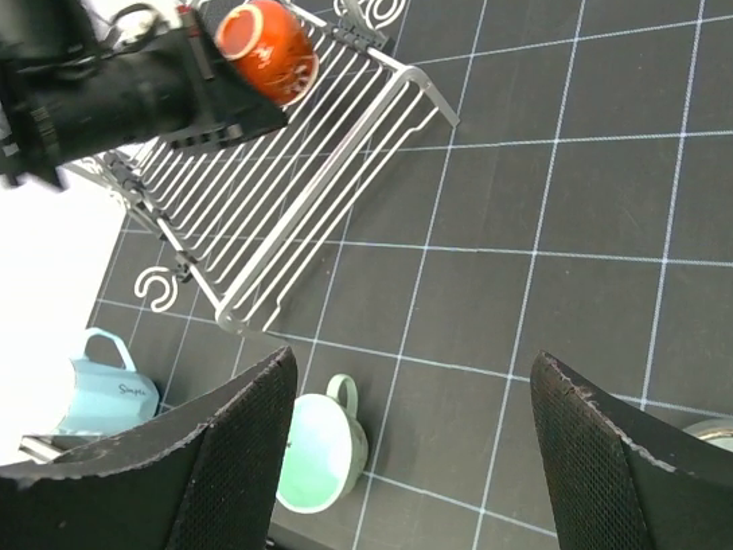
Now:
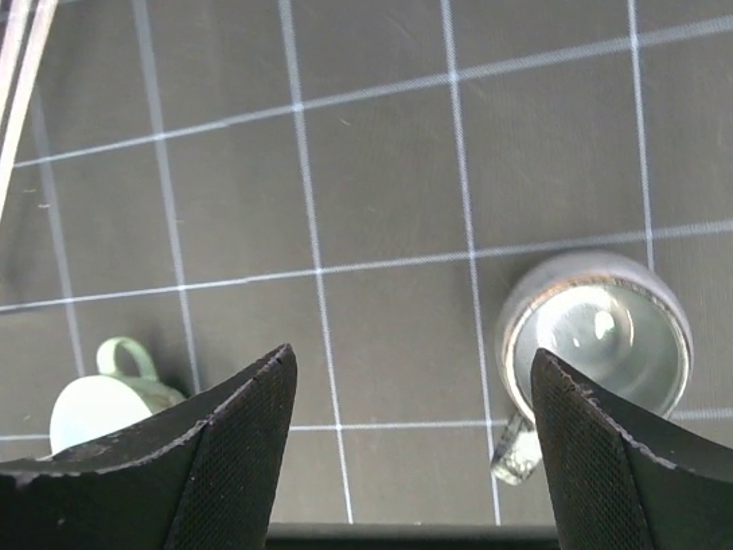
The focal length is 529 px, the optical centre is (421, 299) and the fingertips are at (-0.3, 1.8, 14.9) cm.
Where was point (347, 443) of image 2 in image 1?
[485, 527]
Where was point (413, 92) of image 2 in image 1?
[628, 263]
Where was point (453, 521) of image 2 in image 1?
out of view
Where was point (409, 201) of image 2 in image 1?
[601, 343]
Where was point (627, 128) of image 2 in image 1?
out of view
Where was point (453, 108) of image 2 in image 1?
[659, 283]
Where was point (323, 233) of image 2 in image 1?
[523, 348]
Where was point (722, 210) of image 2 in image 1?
out of view
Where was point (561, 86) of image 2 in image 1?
out of view
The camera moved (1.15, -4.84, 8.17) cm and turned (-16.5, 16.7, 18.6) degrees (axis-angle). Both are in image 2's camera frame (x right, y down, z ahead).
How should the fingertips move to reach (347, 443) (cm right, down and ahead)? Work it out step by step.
In image 1: (485, 527)
Lens distortion: small
Corrected for the turn = (485, 527) rotated by (16.5, -16.7, -18.6) degrees = (373, 358)
Parallax in y = 358 - 443 = -85 px
Pixels from centre = 358 - 299 = 59 px
Depth = (focal length × move down - pixels from centre × move ahead) / parallax = (529 × (-4.84) - 59 × 8.17) / (-85) = (-2560.36 - 482.03) / (-85) = -3042.39 / (-85) = 35.8 cm
Right of the camera = (x - centre x) × depth / focal length = (347 - 421) × 35.8 / 529 = -5.0 cm
Down from the camera = (y - centre y) × depth / focal length = (443 - 299) × 35.8 / 529 = 9.7 cm
Offset = (right, down, depth) - fingertips = (-5.0, 9.7, 35.8) - (-0.3, 1.8, 14.9) = (-4.7, 7.9, 20.9) cm
Between the fingers? no
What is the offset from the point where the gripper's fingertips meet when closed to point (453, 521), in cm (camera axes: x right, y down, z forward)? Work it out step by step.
In image 1: out of view, so can't triangulate
Depth ≈ 35.2 cm
Right of the camera = (x - centre x) × depth / focal length = (453 - 421) × 35.2 / 529 = 2.1 cm
Down from the camera = (y - centre y) × depth / focal length = (521 - 299) × 35.2 / 529 = 14.8 cm
Offset = (right, down, depth) - fingertips = (2.1, 14.8, 35.2) - (-0.3, 1.8, 14.9) = (2.4, 13.0, 20.3) cm
Between the fingers? no
